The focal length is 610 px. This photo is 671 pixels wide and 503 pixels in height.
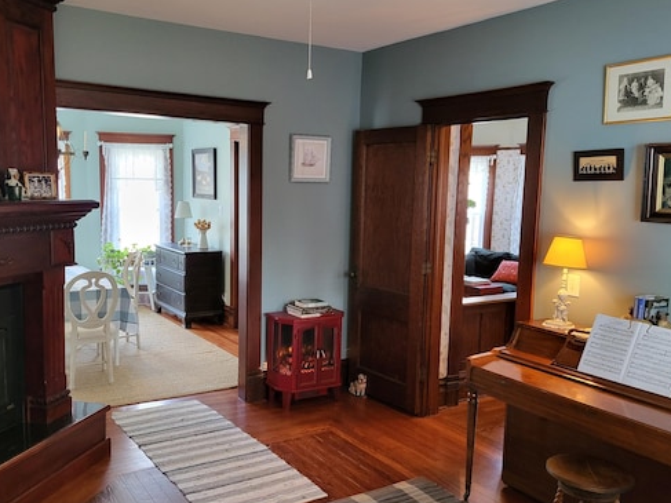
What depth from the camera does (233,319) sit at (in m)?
7.06

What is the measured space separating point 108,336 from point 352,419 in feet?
7.07

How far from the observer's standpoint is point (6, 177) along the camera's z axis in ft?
10.5

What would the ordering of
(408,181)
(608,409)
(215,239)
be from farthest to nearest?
(215,239) > (408,181) > (608,409)

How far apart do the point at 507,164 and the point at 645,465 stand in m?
5.73

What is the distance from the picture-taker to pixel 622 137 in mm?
3367

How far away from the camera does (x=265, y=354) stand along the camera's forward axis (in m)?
4.88

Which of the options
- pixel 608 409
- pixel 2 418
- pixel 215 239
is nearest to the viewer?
pixel 608 409

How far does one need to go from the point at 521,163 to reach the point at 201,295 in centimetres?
438

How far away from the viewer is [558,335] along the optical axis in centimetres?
332

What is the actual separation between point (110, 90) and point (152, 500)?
2572 mm

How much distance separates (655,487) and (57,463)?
3.04 meters

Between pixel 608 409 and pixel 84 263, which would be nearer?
pixel 608 409

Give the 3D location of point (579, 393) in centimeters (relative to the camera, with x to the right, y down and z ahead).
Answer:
(111, 65, 285)

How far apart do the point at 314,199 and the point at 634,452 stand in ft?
10.0

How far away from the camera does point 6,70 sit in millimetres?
3268

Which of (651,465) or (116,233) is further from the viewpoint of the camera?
(116,233)

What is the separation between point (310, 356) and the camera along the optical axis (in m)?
4.74

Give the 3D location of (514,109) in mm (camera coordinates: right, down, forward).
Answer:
(1109, -879, 3913)

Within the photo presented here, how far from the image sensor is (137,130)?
8.04 m

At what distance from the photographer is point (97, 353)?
5.82 m

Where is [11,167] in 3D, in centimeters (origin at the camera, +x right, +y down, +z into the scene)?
(-177, -46, 328)

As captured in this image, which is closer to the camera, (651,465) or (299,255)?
(651,465)
